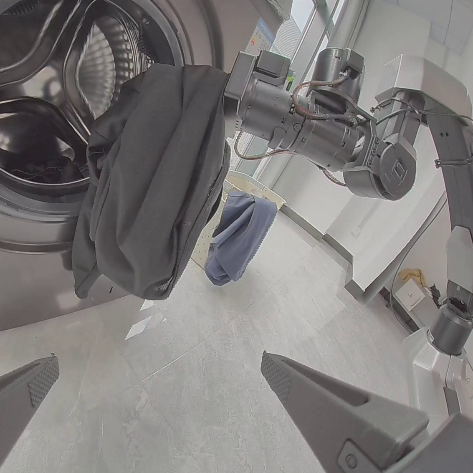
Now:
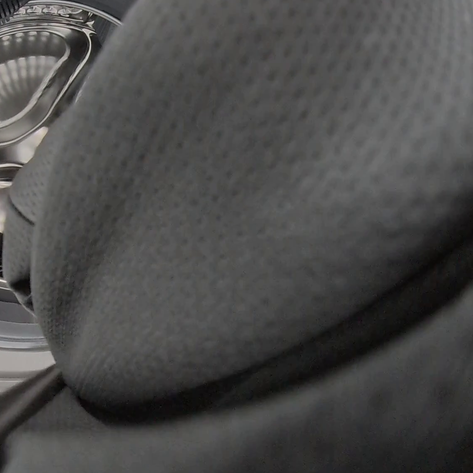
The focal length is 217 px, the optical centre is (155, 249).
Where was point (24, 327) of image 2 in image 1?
[57, 206]
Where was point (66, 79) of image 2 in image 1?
[62, 24]
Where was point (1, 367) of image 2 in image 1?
[40, 236]
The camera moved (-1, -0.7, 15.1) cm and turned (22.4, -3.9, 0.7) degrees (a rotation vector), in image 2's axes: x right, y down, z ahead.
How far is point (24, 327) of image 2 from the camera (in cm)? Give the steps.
In image 1: (57, 206)
Lens distortion: too large to triangulate
Depth by eye ≈ 16.6 cm
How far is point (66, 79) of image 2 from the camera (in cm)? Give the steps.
In image 1: (62, 24)
Lens distortion: too large to triangulate
Depth by eye ≈ 31.5 cm
